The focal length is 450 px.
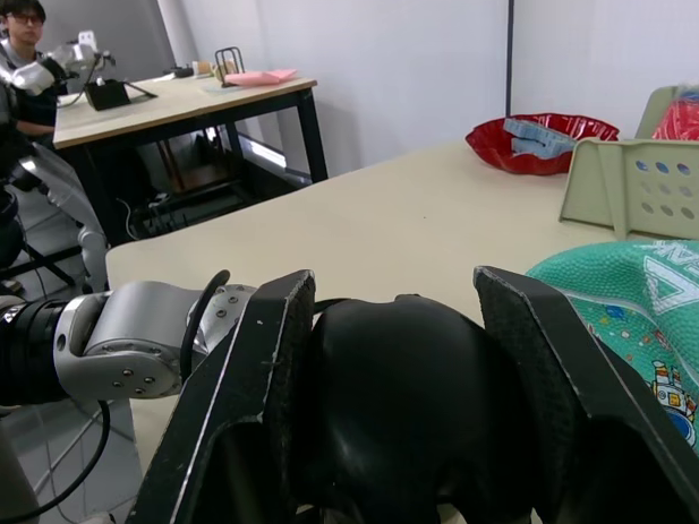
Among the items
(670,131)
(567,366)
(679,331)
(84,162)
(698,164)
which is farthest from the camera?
(84,162)

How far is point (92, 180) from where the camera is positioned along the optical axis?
1.225 metres

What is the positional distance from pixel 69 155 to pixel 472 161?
105.7 cm

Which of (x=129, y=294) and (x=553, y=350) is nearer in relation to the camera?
(x=553, y=350)

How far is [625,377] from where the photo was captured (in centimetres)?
6.0

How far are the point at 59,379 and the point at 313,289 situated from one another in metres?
0.238

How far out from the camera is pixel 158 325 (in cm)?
25.8

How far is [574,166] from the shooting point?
19.46 inches

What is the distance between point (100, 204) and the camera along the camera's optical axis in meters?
1.259

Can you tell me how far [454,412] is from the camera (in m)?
0.066

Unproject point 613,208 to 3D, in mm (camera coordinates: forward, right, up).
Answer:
(477, 289, 58)

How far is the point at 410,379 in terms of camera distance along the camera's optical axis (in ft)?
0.228

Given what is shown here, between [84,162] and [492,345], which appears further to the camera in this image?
[84,162]

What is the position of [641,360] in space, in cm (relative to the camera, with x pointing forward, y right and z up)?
(21.8, 14.6, -4.9)

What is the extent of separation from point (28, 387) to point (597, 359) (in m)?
0.312

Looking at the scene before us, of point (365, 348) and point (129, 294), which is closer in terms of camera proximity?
point (365, 348)

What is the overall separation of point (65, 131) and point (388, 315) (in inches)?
57.88

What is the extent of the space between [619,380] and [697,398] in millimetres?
169

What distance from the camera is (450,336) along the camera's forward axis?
0.255 ft

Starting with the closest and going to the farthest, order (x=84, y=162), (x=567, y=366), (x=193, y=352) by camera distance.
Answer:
(x=567, y=366) < (x=193, y=352) < (x=84, y=162)

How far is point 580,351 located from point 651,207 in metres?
0.489

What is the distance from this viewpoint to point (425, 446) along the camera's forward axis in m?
0.062

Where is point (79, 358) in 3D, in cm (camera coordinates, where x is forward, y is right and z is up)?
(24.8, -15.2, -5.4)
